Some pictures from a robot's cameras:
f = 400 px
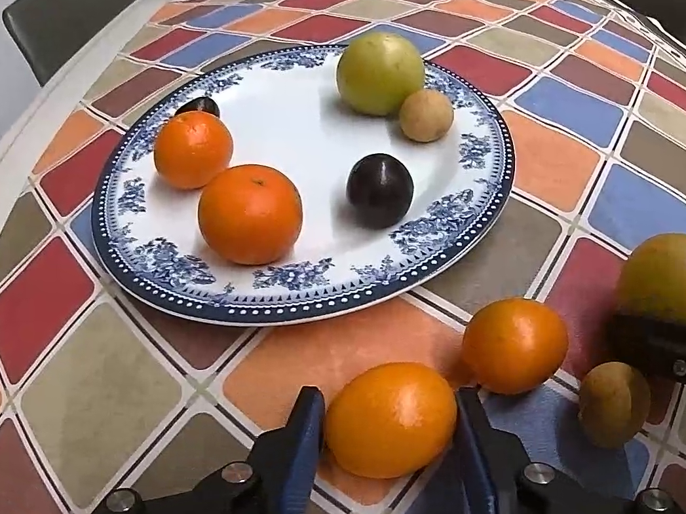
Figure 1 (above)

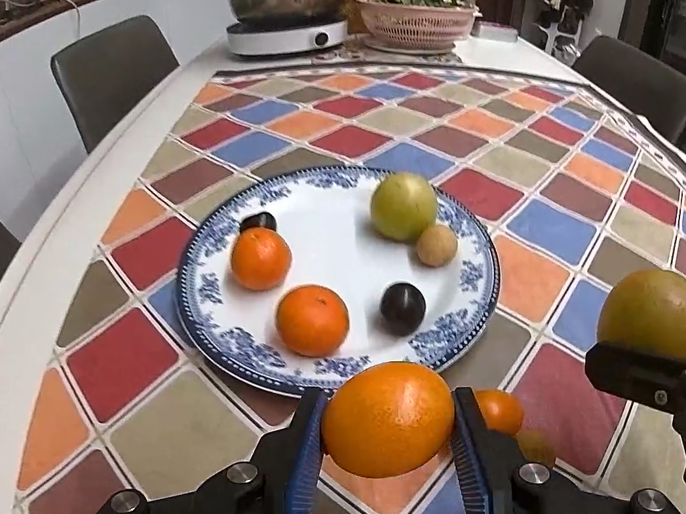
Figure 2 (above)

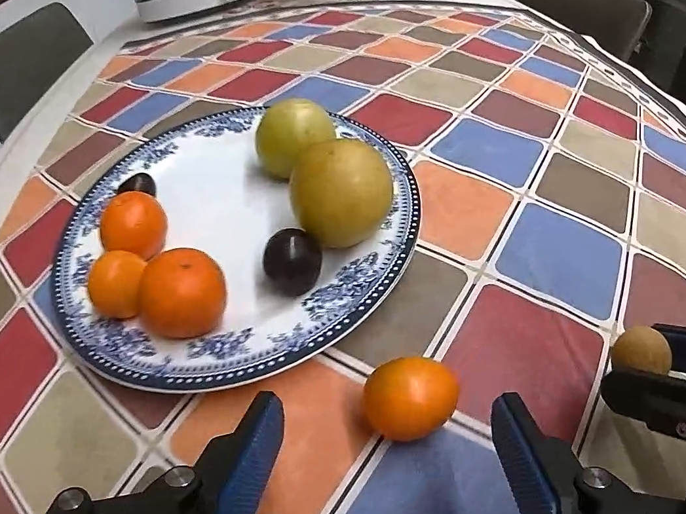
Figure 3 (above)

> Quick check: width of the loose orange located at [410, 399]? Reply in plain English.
The estimated width of the loose orange located at [410, 399] is 34mm.
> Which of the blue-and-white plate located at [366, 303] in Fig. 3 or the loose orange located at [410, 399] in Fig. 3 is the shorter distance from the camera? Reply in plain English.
The blue-and-white plate located at [366, 303] in Fig. 3 and the loose orange located at [410, 399] in Fig. 3 differ in depth, and the closer of them is the loose orange.
